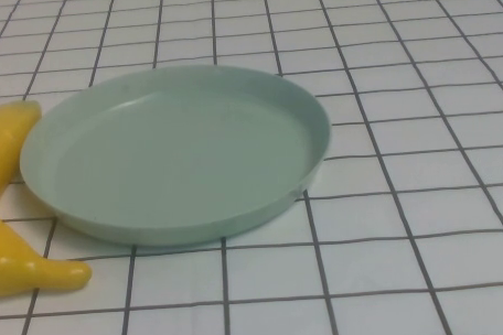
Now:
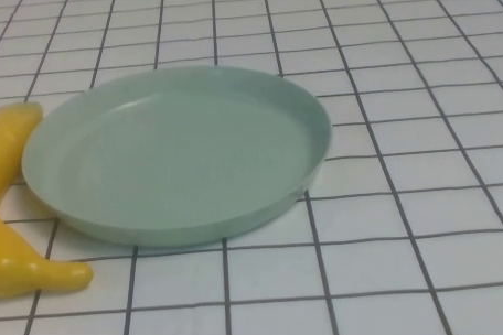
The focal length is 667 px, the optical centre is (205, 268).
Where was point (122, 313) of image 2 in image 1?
[121, 312]
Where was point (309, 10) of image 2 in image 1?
[308, 10]
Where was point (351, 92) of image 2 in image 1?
[350, 91]
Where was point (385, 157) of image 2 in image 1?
[384, 156]
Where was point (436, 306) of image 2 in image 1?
[435, 306]
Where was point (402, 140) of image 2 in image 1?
[401, 140]
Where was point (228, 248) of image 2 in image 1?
[227, 247]
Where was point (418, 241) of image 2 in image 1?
[418, 241]
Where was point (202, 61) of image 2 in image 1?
[201, 60]
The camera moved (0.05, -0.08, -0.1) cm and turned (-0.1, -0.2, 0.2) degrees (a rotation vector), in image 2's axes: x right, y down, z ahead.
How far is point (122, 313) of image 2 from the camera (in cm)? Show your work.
In image 1: (121, 312)
Lens distortion: small
With the camera's turn undone = (121, 312) rotated by (0.1, 0.2, -0.2) degrees = (124, 311)
Disparity in x = 124 - 122 = 2 px, too small to triangulate
Depth by eye: about 33.1 cm
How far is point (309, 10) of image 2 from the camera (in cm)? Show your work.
In image 1: (308, 10)
Lens distortion: small
With the camera's turn undone = (308, 10) rotated by (0.1, 0.2, -0.2) degrees = (310, 8)
Disparity in y = 8 - 10 = -2 px, too small to triangulate
Depth by eye: about 62.9 cm
